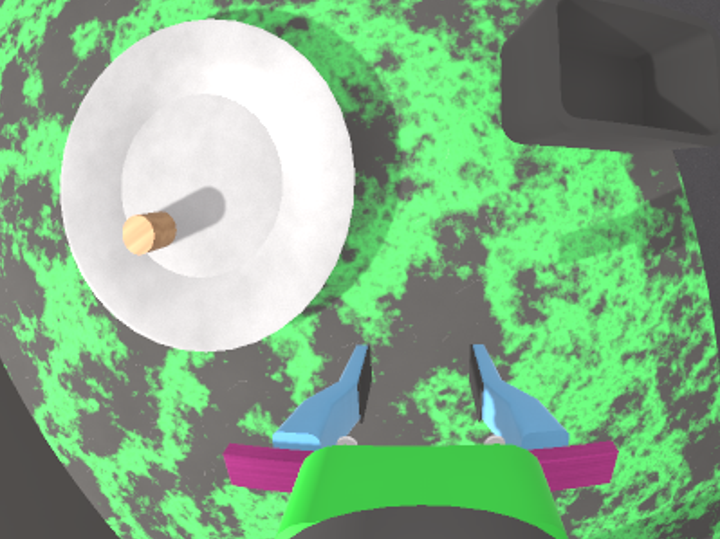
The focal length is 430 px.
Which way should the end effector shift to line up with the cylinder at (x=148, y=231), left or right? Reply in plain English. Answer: With respect to the fingers, the cylinder at (x=148, y=231) is located on the left.
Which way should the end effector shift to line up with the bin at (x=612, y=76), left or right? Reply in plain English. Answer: With respect to the fingers, the bin at (x=612, y=76) is located on the right.
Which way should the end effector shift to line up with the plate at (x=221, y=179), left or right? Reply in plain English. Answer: With respect to the fingers, the plate at (x=221, y=179) is located on the left.
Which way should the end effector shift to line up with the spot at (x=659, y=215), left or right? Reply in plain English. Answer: With respect to the fingers, the spot at (x=659, y=215) is located on the right.
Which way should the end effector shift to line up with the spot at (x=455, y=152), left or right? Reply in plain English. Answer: With respect to the fingers, the spot at (x=455, y=152) is located on the right.
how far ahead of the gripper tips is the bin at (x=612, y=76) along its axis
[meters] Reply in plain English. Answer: The along-axis distance from the fingertips to the bin at (x=612, y=76) works out to 0.090 meters.
